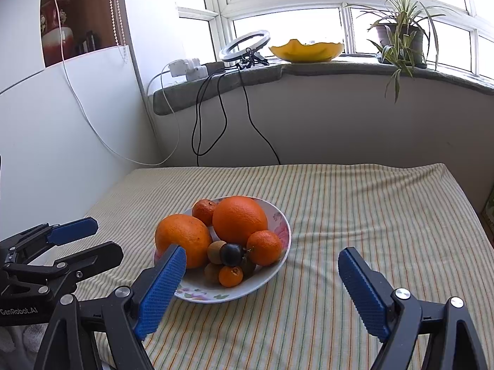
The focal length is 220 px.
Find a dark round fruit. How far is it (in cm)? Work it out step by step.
Location: (230, 252)
Endpoints: (219, 253), (243, 256)
Size in the image = √((243 - 219)² + (256 - 253)²) = 24 px
True size ≈ 2.4 cm
Distance from the camera = focal length · true size / size in the image = 220 · 2.4 / 24 = 22.0 cm
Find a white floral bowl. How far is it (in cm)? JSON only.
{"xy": [193, 289], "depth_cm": 20.8}
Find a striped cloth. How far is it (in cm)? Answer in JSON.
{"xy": [291, 349], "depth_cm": 15.9}
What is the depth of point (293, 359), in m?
0.150
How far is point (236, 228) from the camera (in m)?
0.237
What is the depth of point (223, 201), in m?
0.267
